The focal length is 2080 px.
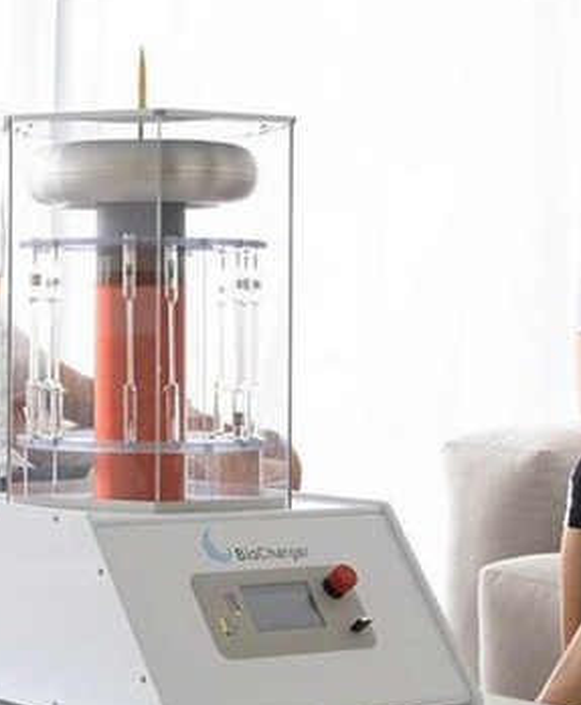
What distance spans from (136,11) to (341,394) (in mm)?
827

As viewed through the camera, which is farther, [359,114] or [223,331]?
[359,114]

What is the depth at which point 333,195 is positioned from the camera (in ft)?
13.3

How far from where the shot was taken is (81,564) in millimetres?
1834

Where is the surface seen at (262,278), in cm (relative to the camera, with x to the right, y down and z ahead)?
(-3, -7, 201)

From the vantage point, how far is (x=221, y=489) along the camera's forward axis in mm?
1976

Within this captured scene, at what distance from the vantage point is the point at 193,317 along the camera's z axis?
6.41 feet

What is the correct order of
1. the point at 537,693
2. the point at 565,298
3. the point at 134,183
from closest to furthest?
the point at 134,183 < the point at 537,693 < the point at 565,298

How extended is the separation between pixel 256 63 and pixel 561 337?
0.89 m

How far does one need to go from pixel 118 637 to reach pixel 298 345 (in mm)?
2227

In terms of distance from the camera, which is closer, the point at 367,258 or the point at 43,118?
the point at 43,118

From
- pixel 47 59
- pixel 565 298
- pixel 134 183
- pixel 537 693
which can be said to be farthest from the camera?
pixel 565 298

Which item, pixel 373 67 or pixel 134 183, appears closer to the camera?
pixel 134 183

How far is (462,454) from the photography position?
3164 millimetres

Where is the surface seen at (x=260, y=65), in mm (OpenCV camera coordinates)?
(-57, -538, 3914)

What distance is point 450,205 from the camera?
421cm

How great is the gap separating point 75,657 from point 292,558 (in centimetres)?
22

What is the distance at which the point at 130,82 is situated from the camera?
3744 mm

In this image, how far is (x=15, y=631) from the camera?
194 centimetres

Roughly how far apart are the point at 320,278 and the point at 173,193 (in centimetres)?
214

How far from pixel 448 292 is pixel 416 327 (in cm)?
12

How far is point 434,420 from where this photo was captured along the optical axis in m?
4.14

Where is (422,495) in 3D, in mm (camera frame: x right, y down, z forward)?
(257, 279, 4081)
